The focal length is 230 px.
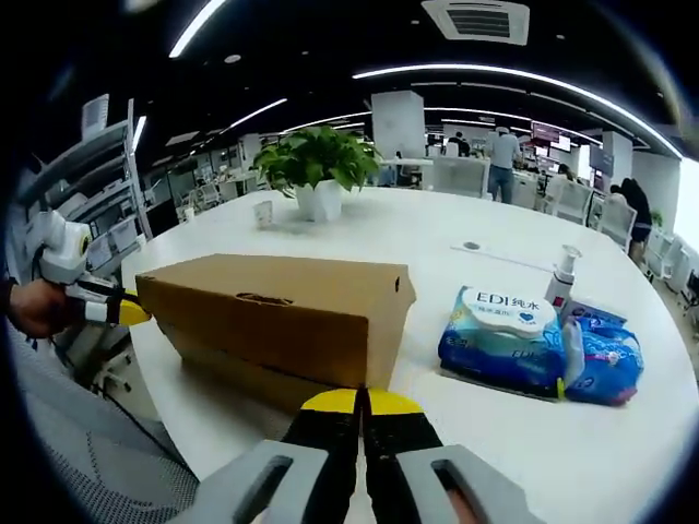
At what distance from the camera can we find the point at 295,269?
7.74 inches

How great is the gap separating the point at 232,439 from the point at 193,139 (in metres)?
6.555

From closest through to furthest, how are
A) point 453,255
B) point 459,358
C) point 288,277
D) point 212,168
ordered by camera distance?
point 288,277
point 459,358
point 453,255
point 212,168

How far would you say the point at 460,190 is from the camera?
65.02 inches

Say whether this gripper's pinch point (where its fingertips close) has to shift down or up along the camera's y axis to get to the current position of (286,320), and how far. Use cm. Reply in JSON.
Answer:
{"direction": "up", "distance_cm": 3.4}

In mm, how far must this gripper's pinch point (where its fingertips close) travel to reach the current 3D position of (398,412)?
43

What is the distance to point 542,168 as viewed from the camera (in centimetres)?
219.7

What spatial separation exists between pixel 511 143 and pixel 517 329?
283.4 cm

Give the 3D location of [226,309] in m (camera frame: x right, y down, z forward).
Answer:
(-0.089, 0.019, 0.133)

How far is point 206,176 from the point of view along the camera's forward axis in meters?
4.566

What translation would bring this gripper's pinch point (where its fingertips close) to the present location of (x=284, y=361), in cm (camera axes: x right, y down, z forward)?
(-5.9, -0.5, 0.4)

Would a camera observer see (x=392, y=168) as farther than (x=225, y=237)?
Yes

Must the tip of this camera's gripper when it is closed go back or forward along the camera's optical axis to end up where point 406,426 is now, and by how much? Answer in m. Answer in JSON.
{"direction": "back", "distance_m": 0.053}

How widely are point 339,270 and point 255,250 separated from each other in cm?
44.3

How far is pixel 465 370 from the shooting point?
8.45 inches

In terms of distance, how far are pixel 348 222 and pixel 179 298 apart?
0.563 metres

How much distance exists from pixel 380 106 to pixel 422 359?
18.598ft

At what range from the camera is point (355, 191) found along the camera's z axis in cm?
110.2

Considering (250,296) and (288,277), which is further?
(288,277)

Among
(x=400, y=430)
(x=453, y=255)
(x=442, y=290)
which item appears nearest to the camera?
(x=400, y=430)

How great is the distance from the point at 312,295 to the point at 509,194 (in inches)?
118.46

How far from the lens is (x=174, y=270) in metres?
0.198

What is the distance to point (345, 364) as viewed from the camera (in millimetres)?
117

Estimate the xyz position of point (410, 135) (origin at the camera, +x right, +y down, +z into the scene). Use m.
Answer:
(1.088, -3.284, 4.396)

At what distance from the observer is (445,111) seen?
4517 millimetres

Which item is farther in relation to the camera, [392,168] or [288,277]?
[392,168]

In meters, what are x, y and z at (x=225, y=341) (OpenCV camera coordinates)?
(-0.103, 0.045, 0.148)
